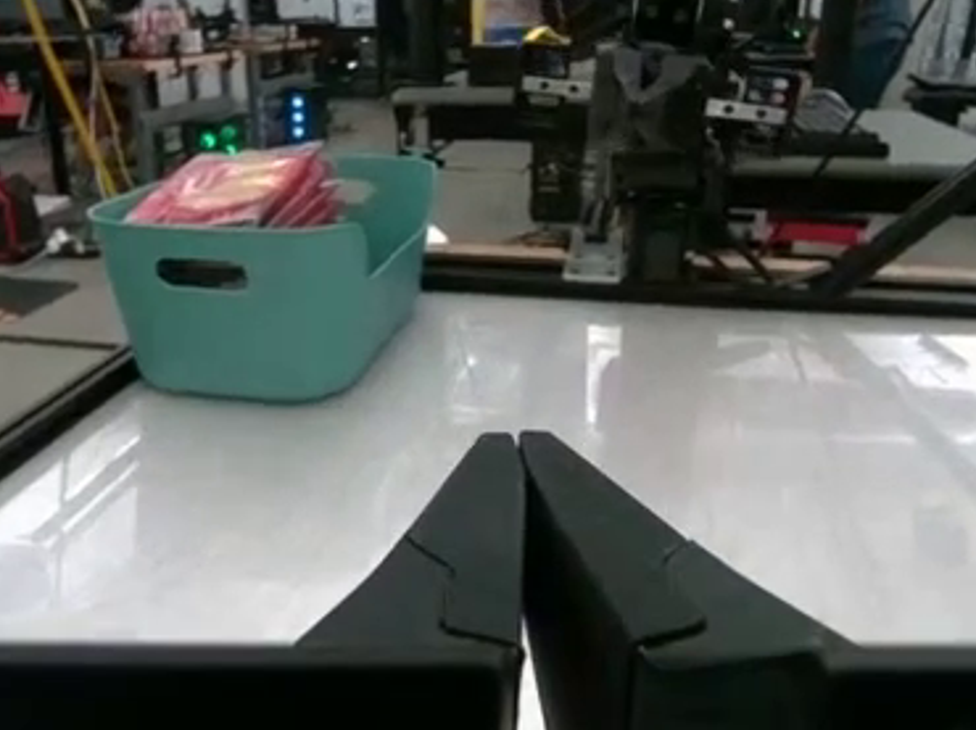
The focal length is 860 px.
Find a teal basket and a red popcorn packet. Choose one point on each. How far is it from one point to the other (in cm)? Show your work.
Teal basket: at (270, 338), depth ≈ 52.3 cm
Red popcorn packet: at (254, 188), depth ≈ 57.1 cm
Difference in the image plane ≈ 10.2 cm
Depth difference = 57.1 - 52.3 = 4.8 cm
Straight-line distance = √(difference in the image plane² + depth difference²) = √(10.2² + 4.8²) = 11.3 cm
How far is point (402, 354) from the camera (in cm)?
62.8
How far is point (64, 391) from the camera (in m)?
0.537
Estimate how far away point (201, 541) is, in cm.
40.9
